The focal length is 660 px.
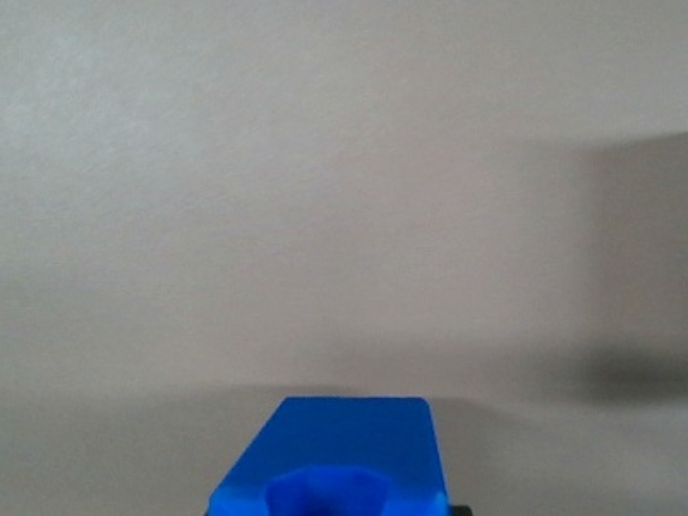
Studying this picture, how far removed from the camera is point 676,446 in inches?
9.18

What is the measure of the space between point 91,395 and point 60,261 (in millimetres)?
49

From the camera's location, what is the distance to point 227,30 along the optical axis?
236 mm

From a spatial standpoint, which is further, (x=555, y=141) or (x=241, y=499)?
(x=555, y=141)

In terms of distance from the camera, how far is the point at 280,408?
20.2 centimetres

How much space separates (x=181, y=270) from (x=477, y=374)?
11.3 centimetres

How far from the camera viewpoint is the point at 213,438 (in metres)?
0.242

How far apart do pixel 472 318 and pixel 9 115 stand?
178 mm

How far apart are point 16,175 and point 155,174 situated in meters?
0.049

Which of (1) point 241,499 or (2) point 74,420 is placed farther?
(2) point 74,420

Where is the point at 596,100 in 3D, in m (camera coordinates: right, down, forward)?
(0.089, -0.056, 0.231)

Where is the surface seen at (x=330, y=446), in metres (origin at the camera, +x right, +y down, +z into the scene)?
(-0.003, 0.048, 0.164)

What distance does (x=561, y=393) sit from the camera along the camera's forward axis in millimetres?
235

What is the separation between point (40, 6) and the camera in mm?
239

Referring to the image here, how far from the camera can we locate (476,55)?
232 millimetres

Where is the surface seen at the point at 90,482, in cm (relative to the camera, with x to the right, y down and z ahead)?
(-9.3, 8.3, 24.5)

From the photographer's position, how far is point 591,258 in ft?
0.763

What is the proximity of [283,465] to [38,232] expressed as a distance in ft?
0.469

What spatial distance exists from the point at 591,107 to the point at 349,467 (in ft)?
0.512

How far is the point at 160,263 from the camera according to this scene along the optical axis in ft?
0.789
